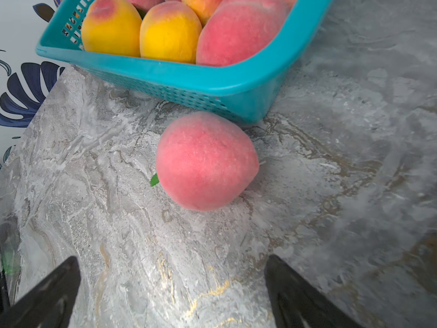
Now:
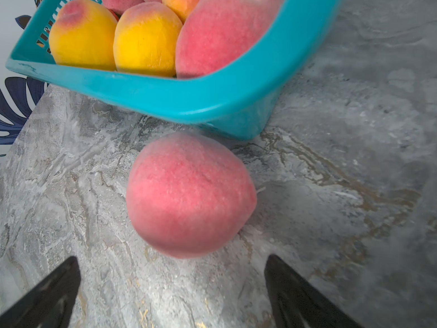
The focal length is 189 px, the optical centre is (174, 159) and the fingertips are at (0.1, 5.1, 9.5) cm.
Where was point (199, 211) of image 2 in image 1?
[217, 167]
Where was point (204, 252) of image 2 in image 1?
[218, 202]
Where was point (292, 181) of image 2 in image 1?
[287, 155]
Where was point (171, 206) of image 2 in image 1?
[196, 163]
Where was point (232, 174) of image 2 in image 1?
[242, 143]
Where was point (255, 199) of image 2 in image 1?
[258, 166]
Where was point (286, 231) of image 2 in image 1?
[280, 194]
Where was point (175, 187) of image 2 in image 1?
[200, 149]
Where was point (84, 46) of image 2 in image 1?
[113, 38]
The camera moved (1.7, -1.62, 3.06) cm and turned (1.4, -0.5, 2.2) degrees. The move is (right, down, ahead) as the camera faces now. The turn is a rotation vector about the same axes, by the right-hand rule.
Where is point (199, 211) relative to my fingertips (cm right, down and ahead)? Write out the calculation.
Match in image 1: (217, 167)
Lens distortion: small
Without the rotation = (217, 167) rotated by (-1.4, 0.5, -2.2) degrees = (219, 170)
Parallax in y = 170 − 211 = -41 px
Pixels from centre = 170 − 159 = 11 px
Depth = (focal length × move down − pixels from centre × move ahead) ÷ parallax = (189 × (-1.62) − 11 × 3.06) ÷ (-41) = (-306.18 − 33.66) ÷ (-41) = -339.84 ÷ (-41) = 8.3 cm
Right of the camera ≈ 1.1 cm
Down from the camera ≈ 2.1 cm
Offset = (right, down, depth) − fingertips = (1.1, 2.1, 8.3) − (0.1, 5.1, 9.5) = (1.0, -3.0, -1.2) cm
Between the fingers? no
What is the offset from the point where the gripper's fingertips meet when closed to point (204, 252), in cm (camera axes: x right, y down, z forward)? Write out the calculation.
Match in image 1: (218, 202)
Lens distortion: small
Without the rotation = (218, 202) rotated by (-1.4, 0.5, -2.2) degrees = (222, 205)
Parallax in y = 205 − 252 = -47 px
Pixels from centre = 205 − 159 = 46 px
Depth = (focal length × move down − pixels from centre × move ahead) ÷ parallax = (189 × (-1.62) − 46 × 3.06) ÷ (-47) = (-306.18 − 140.76) ÷ (-47) = -446.94 ÷ (-47) = 9.5 cm
Right of the camera ≈ 1.5 cm
Down from the camera ≈ 4.4 cm
Offset = (right, down, depth) − fingertips = (1.5, 4.4, 9.5) − (0.1, 5.1, 9.5) = (1.4, -0.7, 0.0) cm
Between the fingers? yes
